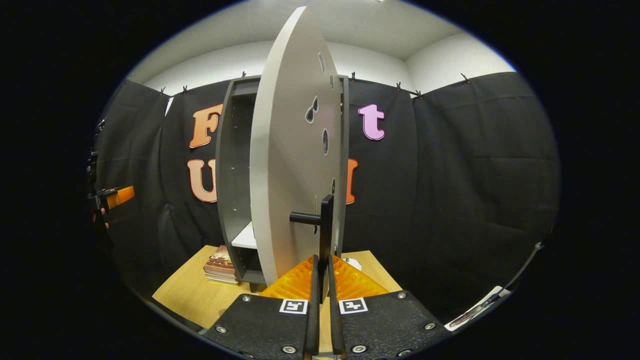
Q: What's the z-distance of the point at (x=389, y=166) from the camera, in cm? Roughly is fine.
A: I'd say 39 centimeters.
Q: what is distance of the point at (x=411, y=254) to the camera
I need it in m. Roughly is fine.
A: About 0.38 meters.
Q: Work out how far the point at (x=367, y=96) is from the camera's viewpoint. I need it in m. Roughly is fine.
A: It's roughly 0.37 meters from the lens.
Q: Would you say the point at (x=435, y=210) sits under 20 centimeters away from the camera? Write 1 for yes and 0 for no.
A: 0
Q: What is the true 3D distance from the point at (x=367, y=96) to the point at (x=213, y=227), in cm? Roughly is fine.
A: About 60 centimeters, straight-line.
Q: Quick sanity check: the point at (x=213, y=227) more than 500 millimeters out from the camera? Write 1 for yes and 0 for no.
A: 0
